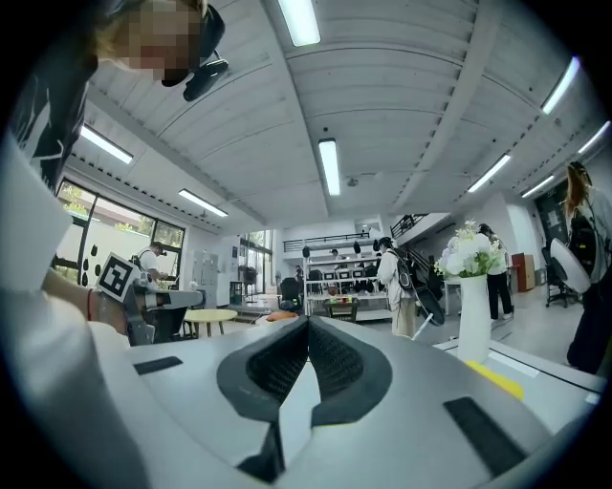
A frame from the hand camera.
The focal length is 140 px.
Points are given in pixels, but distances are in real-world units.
What is the direct line distance between the spot at pixel x=228, y=220 and the spot at pixel x=206, y=240? -> Roughly 98 cm
Of the spot at pixel x=364, y=198 and the spot at pixel x=241, y=262, which lies nearer to the camera? -> The spot at pixel x=364, y=198
For my depth test, please say which of the spot at pixel x=228, y=220 and the spot at pixel x=295, y=202 is the farther object. -> The spot at pixel x=228, y=220
i need the depth for the spot at pixel x=422, y=197 -> Roughly 301 cm
which one is more distant the spot at pixel x=238, y=201 or the spot at pixel x=206, y=240 -> The spot at pixel x=206, y=240
What is the true 3D distance from the spot at pixel x=295, y=202 to the spot at pixel x=238, y=201? -> Roughly 138 cm
